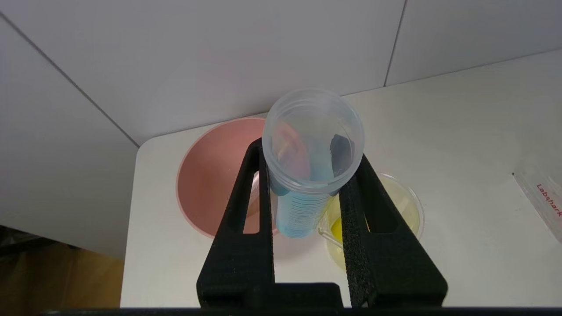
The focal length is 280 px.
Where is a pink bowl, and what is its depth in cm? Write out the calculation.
Position in the image: (209, 167)
Edge pixels: (187, 221), (235, 120)
Apparent size = sqrt((235 - 187)**2 + (221 - 120)**2) = 112 px
Physical size ~ 12.9 cm
Depth = focal length * physical size / apparent size = 280 * 12.9 / 112 = 32.2 cm
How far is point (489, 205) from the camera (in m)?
0.328
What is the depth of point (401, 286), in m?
0.064
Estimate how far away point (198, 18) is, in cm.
29.4
